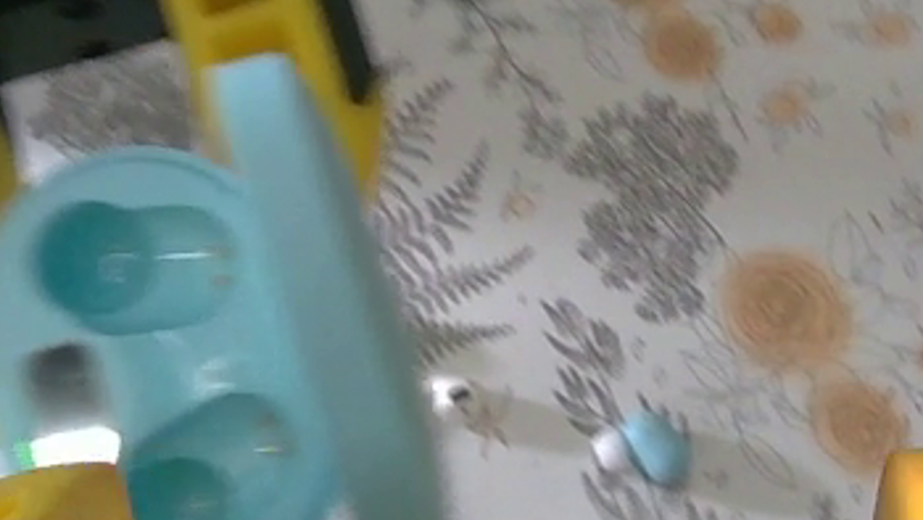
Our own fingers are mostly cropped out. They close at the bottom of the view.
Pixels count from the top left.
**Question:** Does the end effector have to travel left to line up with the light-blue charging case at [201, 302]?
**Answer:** yes

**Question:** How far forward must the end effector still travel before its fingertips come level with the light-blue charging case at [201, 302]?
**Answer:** 0.039 m or so.

